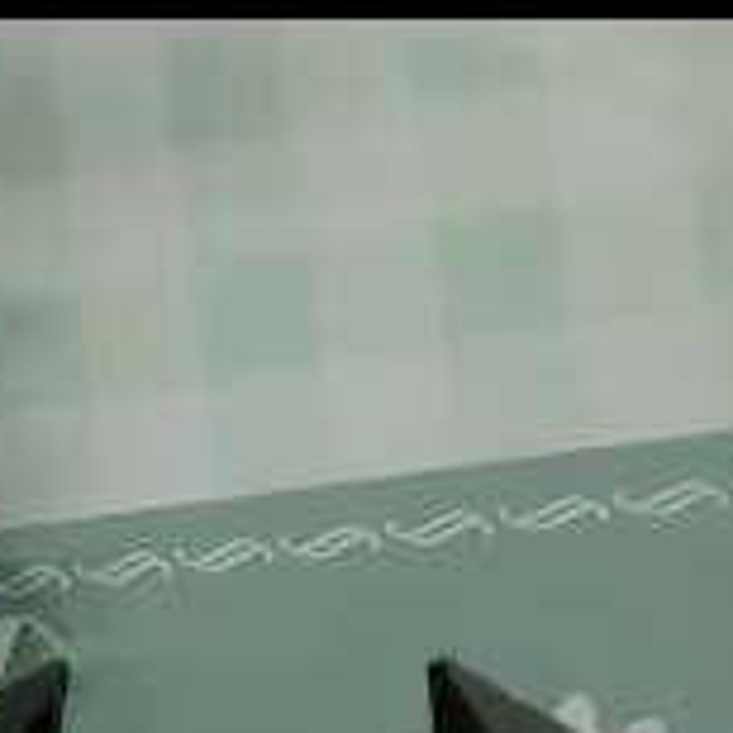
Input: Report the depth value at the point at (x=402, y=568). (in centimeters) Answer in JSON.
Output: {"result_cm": 35.0}
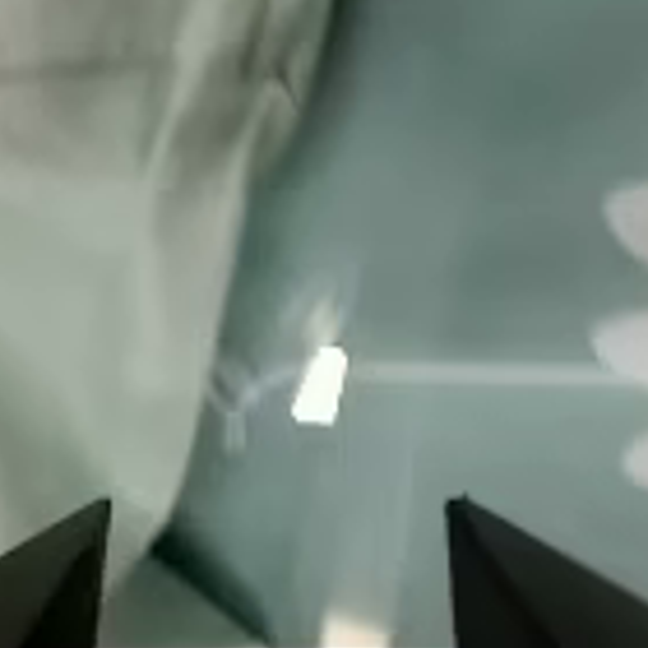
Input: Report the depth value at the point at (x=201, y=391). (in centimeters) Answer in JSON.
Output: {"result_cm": 22.7}
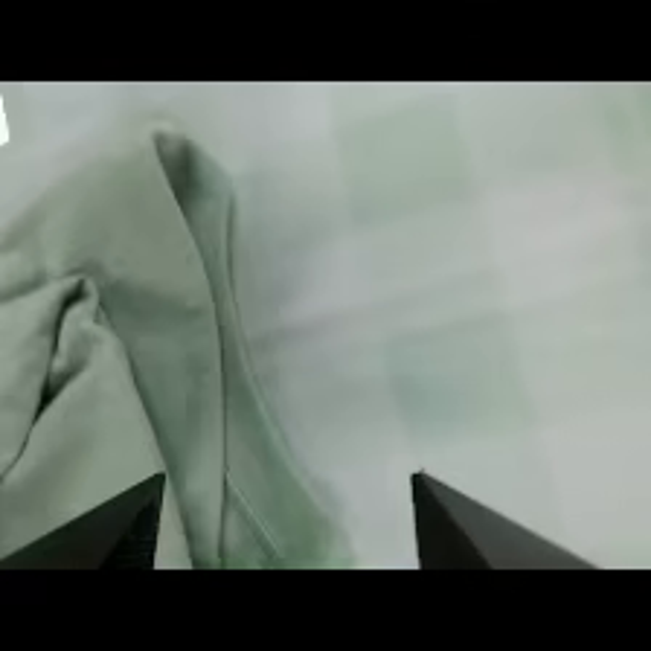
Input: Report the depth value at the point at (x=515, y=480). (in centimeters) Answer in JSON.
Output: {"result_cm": 20.3}
